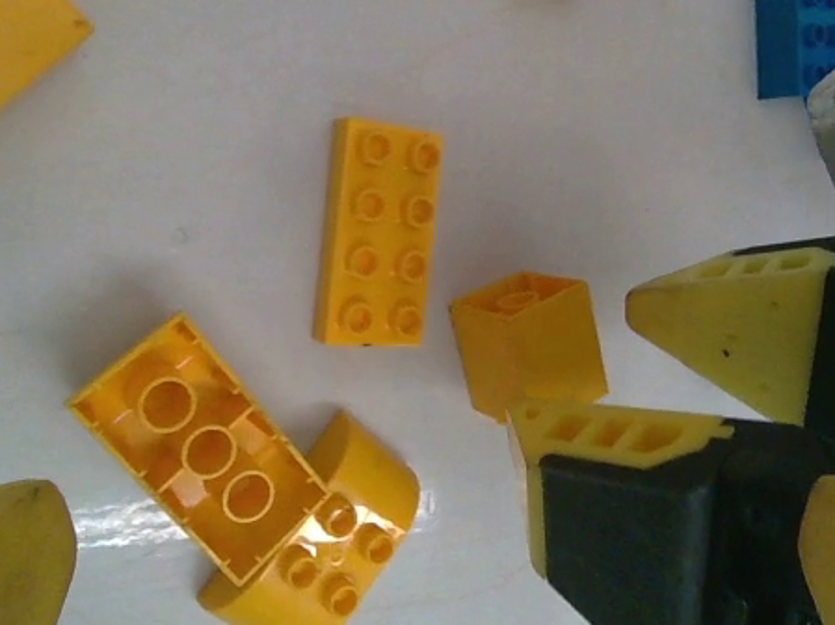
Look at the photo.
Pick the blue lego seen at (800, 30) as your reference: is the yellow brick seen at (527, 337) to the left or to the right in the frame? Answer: Left.
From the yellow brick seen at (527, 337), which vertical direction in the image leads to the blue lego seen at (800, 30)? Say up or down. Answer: Up.
